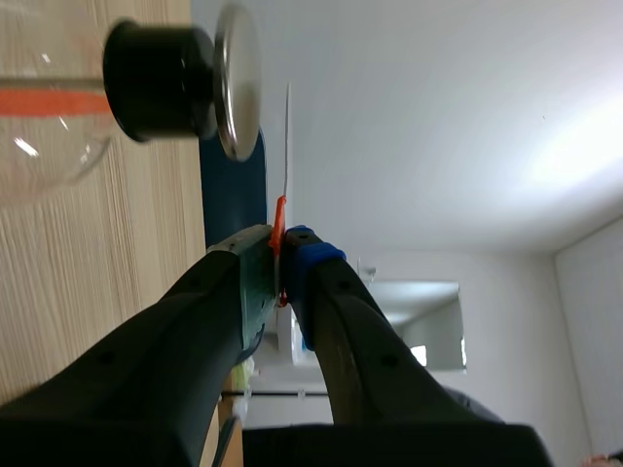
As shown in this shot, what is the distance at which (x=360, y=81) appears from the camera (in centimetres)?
121.8

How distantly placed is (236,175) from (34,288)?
37.9 centimetres

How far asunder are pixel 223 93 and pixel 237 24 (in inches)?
1.06

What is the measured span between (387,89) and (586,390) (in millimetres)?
2326

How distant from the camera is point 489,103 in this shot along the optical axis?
129.7 cm

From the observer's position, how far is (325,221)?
7.685ft

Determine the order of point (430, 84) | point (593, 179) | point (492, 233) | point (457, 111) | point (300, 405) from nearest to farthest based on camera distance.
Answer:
1. point (430, 84)
2. point (457, 111)
3. point (593, 179)
4. point (300, 405)
5. point (492, 233)

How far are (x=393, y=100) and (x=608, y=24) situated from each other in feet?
1.970

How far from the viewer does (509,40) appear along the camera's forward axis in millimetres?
1039

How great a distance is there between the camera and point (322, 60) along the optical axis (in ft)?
3.730

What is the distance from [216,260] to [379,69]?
3.944 ft

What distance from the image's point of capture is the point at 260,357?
2.411 m

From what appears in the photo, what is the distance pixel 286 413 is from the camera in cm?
222.4

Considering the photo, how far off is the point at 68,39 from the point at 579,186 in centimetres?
211.7

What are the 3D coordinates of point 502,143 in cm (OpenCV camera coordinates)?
(74.3, -35.2, 151.6)

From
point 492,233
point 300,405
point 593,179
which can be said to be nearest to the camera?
point 593,179

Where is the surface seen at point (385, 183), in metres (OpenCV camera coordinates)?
(0.336, -0.235, 1.869)

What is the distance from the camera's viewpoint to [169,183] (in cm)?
42.8

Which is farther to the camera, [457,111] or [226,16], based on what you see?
[457,111]

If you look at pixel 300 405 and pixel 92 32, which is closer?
pixel 92 32

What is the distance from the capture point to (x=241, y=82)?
126 mm

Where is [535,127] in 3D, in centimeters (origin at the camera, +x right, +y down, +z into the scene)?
(82.1, -38.9, 141.7)

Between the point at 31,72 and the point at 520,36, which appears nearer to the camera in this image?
the point at 31,72
